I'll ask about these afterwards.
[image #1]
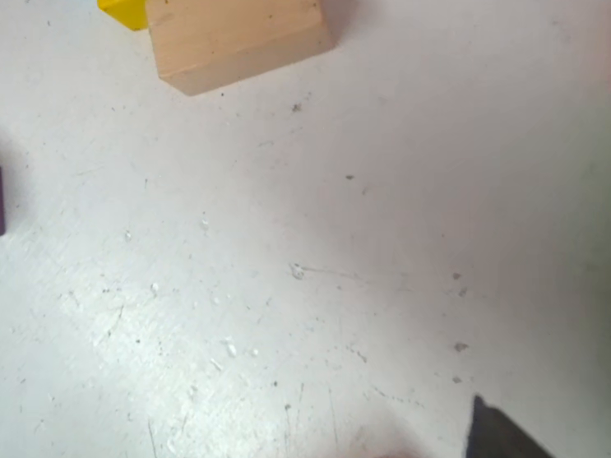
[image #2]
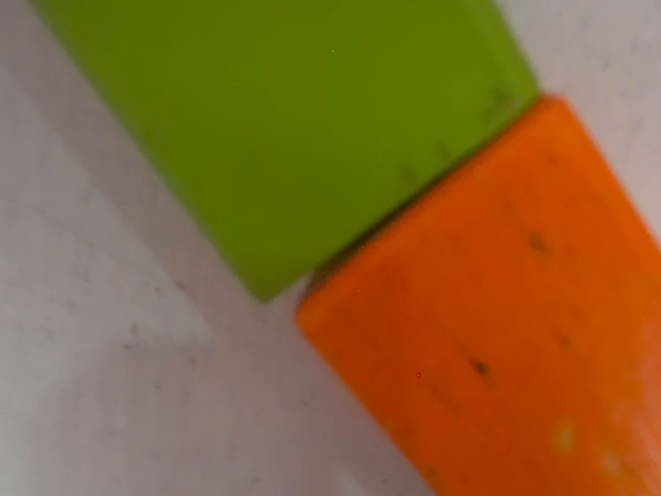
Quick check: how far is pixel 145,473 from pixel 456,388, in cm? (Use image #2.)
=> 6.0 cm
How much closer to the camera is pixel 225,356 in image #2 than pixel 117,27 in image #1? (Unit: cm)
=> 12.7 cm
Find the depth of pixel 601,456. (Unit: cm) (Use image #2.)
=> 5.8 cm
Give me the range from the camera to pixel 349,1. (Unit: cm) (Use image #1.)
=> 20.5 cm
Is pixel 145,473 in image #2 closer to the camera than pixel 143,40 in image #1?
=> yes
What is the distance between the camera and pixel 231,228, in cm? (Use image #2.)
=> 5.8 cm
